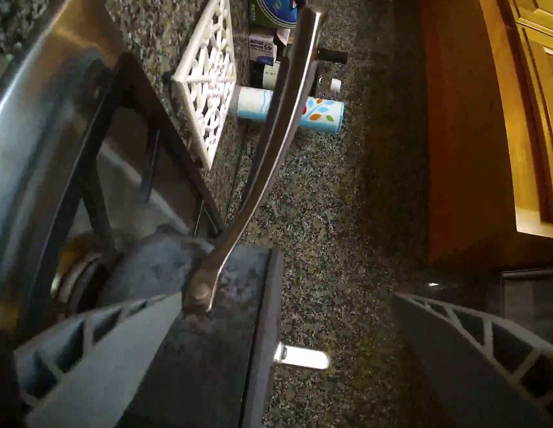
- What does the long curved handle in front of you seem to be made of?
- It seems to be made of metal.
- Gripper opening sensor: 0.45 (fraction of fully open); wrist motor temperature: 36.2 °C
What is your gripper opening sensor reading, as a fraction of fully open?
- 0.45 of fully open
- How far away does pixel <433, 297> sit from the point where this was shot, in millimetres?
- I'd estimate 638 mm.
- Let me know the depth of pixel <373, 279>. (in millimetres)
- About 652 mm.
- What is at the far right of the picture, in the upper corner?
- A wooden cabinet
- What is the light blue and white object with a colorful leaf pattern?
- A cylindrical container
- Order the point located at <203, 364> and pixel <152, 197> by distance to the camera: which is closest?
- That would be the point located at <203, 364>.
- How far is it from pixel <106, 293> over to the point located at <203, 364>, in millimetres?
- Approximately 69 mm.
